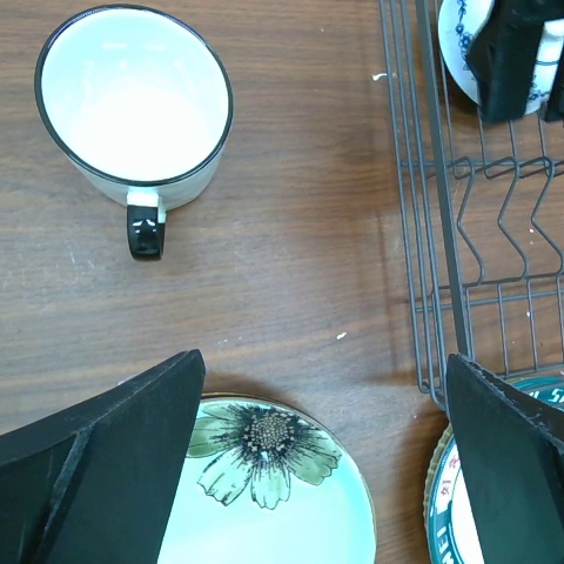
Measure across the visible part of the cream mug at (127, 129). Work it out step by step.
Physical size ≈ 8.8 cm
Edge pixels: (74, 165), (223, 65)
Apparent size = √((223 − 74)² + (165 − 65)²) = 179 px
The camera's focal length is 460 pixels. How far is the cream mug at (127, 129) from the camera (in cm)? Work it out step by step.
Depth = focal length × physical size / apparent size = 460 × 8.8 / 179 = 22.6 cm
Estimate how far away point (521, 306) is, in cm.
39.8
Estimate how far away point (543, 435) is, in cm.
8.2
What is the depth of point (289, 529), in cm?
29.9
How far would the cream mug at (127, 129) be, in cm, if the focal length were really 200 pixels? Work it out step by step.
Depth = focal length × physical size / apparent size = 200 × 8.8 / 179 = 9.8 cm
